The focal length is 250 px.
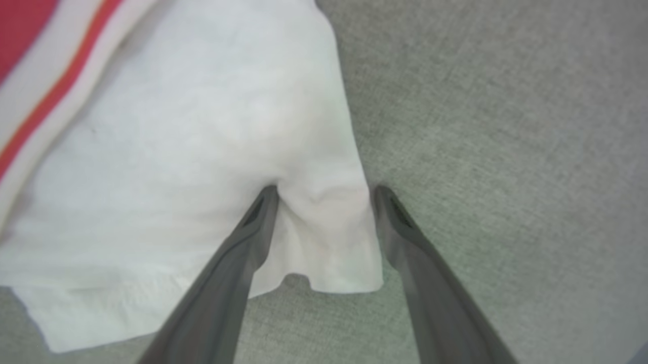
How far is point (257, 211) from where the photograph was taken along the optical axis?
0.092 m

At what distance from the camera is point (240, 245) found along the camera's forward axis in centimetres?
7.7

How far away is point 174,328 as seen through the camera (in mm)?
54

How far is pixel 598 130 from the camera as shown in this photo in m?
0.082

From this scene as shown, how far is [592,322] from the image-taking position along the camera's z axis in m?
0.117
